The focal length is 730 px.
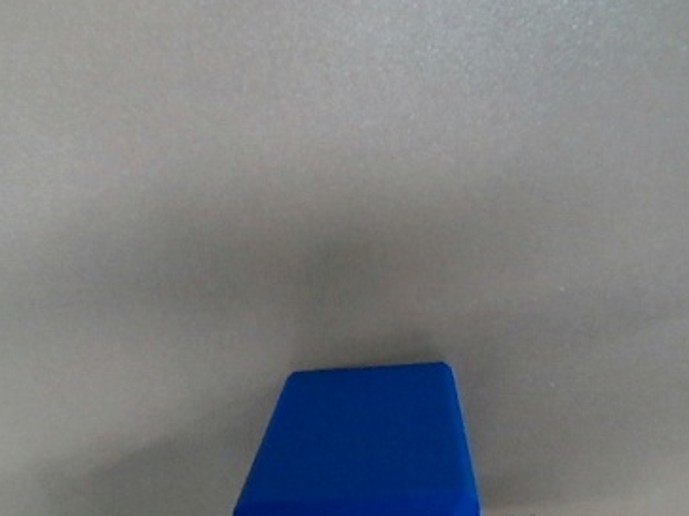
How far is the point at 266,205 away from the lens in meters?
0.190

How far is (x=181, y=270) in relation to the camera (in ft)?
0.641

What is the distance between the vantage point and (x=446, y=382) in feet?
0.595

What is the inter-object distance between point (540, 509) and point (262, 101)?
13.5cm

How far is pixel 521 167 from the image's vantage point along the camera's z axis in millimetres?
184

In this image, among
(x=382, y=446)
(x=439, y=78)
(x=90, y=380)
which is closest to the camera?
(x=382, y=446)

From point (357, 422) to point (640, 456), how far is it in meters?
0.087

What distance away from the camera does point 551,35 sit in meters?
0.177

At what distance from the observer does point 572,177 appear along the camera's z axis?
7.24 inches

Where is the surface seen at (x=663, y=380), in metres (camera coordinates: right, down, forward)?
(0.085, 0.033, 0.193)

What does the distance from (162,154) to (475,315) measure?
0.301 ft

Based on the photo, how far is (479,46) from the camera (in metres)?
0.179

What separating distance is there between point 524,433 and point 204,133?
0.117 metres

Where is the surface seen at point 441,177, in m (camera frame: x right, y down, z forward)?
(0.025, -0.020, 0.186)

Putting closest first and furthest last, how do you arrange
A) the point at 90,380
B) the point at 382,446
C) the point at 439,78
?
the point at 382,446
the point at 439,78
the point at 90,380

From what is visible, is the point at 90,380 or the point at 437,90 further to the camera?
the point at 90,380

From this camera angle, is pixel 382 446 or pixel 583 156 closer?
pixel 382 446

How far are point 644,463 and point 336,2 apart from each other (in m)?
0.147

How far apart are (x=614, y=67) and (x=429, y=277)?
0.227 ft

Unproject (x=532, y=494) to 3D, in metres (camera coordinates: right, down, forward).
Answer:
(0.053, 0.066, 0.202)

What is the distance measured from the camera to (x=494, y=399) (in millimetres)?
197

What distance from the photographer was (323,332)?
0.196 m
